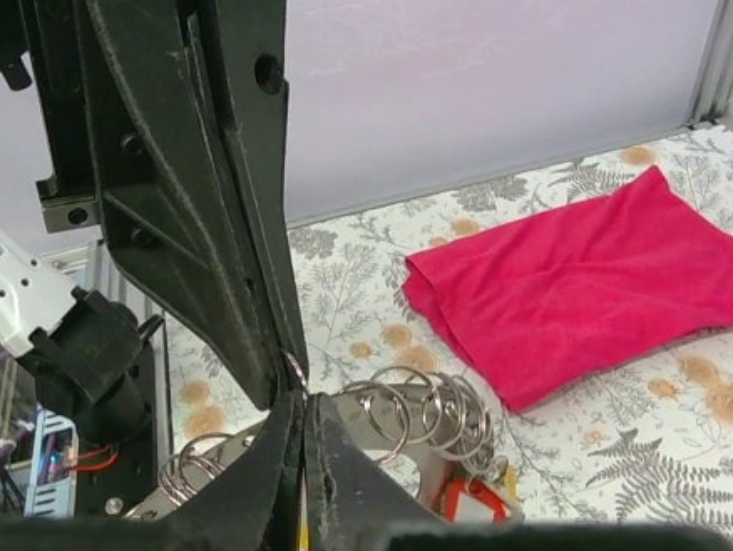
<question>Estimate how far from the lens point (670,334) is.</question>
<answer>around 58.8 centimetres</answer>
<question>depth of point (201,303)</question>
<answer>around 18.0 centimetres</answer>
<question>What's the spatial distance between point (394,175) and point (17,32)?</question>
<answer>around 63.1 centimetres</answer>
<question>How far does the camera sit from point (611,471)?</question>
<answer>around 51.5 centimetres</answer>
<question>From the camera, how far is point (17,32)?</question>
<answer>around 25.5 centimetres</answer>
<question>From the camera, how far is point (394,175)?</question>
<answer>around 86.1 centimetres</answer>
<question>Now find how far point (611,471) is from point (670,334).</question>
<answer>around 14.4 centimetres</answer>
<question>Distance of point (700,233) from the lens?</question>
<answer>around 67.8 centimetres</answer>
